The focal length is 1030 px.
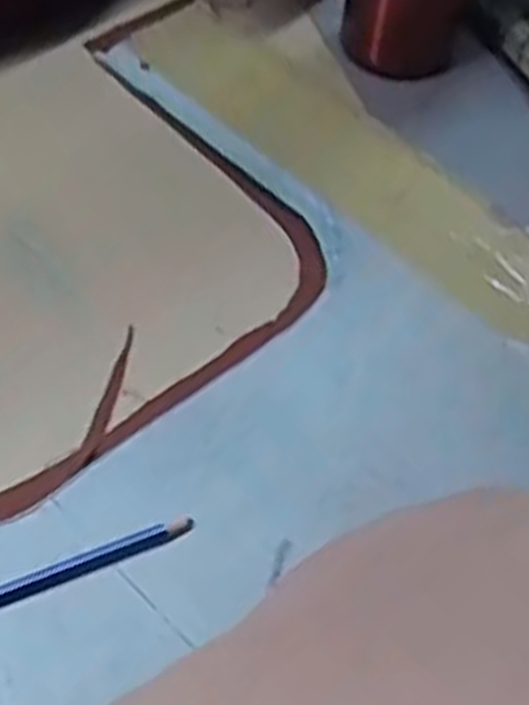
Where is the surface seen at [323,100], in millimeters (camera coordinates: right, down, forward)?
(36, -154, 681)

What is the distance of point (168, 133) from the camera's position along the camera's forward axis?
0.633m

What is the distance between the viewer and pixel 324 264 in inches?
22.64

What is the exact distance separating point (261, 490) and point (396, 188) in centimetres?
22.9

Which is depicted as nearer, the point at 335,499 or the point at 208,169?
the point at 335,499

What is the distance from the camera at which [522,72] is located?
0.678m

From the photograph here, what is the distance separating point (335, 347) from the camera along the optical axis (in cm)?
53.3

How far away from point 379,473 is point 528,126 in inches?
10.30

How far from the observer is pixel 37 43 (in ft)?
2.308

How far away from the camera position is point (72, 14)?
0.711 meters

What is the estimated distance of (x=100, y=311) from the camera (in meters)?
0.552

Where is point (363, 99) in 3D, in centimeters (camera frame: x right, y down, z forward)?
(6.1, -15.4, 67.5)

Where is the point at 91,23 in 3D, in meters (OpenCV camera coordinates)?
(-0.116, -0.214, 0.724)

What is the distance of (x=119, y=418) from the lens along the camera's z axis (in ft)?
1.658

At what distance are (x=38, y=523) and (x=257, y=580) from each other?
0.103m

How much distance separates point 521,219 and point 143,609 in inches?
13.22

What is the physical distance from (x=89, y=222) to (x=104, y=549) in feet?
0.644

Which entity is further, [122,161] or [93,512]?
[122,161]

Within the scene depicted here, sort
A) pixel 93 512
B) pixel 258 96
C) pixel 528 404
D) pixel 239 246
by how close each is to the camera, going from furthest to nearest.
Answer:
pixel 258 96 > pixel 239 246 > pixel 528 404 > pixel 93 512

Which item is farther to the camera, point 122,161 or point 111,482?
point 122,161

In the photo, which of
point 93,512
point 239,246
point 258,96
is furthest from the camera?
point 258,96

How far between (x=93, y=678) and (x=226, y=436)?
0.136 m

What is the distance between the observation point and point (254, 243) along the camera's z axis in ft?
1.922
